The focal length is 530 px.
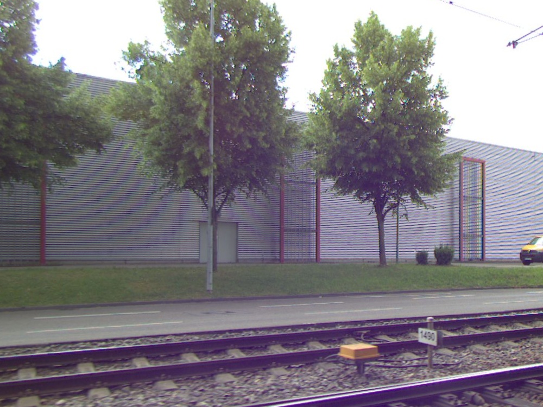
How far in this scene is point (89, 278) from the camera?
19.4 m

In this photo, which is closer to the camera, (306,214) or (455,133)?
(306,214)

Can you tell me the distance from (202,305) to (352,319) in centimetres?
669

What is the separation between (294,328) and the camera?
8.29 metres

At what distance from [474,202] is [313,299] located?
89.4 feet

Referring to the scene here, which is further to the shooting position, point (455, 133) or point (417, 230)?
point (455, 133)

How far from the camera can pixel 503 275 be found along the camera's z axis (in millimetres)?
24666

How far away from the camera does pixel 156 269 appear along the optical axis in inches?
855

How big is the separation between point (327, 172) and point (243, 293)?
1021 centimetres

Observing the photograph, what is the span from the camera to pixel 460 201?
127 feet

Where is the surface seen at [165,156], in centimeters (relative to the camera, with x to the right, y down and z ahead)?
(-377, -164, 2017)

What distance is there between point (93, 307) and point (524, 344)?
38.2 ft

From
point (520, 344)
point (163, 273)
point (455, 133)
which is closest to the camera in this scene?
point (520, 344)

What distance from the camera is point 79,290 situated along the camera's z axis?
18.1 m

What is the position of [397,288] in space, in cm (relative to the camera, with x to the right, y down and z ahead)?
(515, 336, 2131)

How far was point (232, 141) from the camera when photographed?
76.2 feet

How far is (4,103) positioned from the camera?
19.3 metres

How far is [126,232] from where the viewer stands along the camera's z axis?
2827cm

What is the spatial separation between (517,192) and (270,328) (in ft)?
130

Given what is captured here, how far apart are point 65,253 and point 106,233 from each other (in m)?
2.05

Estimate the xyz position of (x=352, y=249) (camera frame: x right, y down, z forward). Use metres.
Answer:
(5.34, 2.92, 34.66)

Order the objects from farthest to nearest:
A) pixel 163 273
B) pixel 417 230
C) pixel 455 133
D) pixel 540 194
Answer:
pixel 540 194, pixel 455 133, pixel 417 230, pixel 163 273
